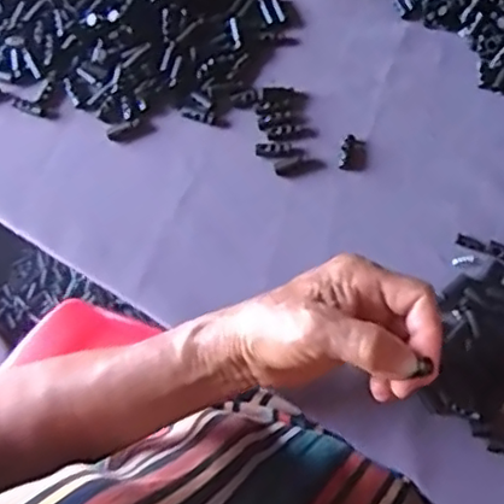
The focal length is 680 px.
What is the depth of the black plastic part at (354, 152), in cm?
46.7
